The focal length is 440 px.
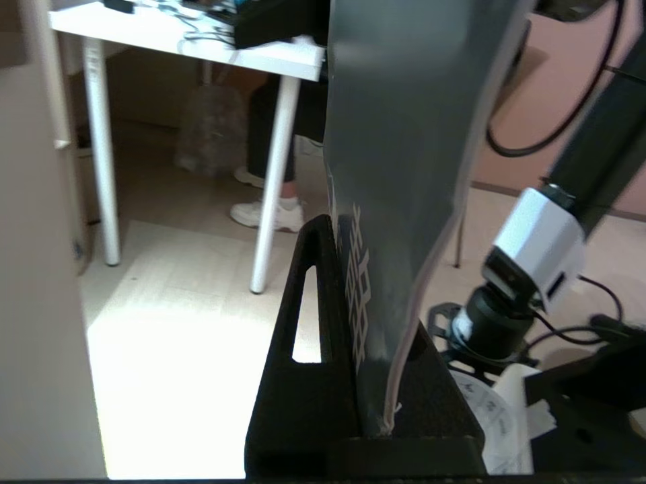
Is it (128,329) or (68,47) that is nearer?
(68,47)

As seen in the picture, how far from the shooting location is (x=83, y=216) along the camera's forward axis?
4.067 ft

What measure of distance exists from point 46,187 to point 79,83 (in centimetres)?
105.8

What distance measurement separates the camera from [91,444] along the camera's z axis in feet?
1.721

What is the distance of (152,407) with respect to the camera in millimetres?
1013

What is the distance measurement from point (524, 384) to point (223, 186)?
1.720 meters

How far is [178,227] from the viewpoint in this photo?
5.176ft

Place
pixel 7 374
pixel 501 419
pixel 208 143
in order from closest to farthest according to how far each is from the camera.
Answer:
pixel 501 419, pixel 7 374, pixel 208 143

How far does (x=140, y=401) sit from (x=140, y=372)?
0.287 ft

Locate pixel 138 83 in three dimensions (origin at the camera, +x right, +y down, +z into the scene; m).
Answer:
(-0.872, -0.755, 2.024)

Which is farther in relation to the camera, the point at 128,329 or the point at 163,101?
the point at 163,101

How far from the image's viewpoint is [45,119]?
30.4 centimetres

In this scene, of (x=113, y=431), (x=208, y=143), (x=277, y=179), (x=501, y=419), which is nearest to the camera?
(x=501, y=419)

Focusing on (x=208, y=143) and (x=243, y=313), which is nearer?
(x=243, y=313)

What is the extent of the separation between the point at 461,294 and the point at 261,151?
893mm

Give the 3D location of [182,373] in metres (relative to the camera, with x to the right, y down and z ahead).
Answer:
(-0.365, 0.345, 1.108)

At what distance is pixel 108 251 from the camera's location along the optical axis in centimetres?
131.4

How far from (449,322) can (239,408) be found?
65.9 cm

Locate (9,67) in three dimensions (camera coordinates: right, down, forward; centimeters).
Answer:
(-18.8, -10.5, 25.0)

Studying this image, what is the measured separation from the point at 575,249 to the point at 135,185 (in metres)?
1.612

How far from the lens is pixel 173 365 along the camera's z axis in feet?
3.671

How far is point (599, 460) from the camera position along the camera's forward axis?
0.707ft

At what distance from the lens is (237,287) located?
4.645ft
